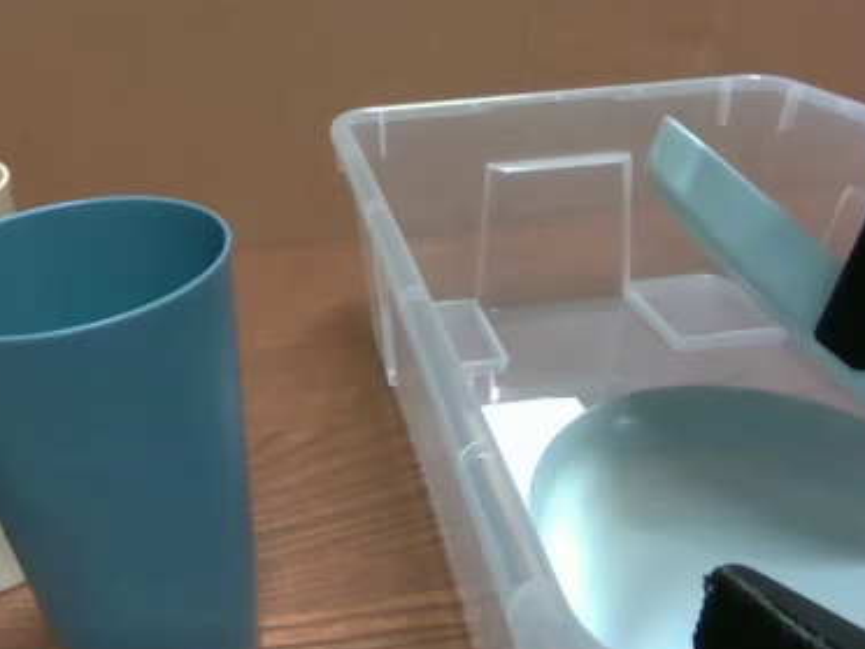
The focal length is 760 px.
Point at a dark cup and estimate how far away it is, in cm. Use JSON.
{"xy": [112, 322], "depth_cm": 17.3}
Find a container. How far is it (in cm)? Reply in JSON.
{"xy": [561, 312], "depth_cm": 49.0}
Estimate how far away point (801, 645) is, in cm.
7.5
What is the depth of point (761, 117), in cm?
45.2
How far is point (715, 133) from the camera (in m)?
0.461
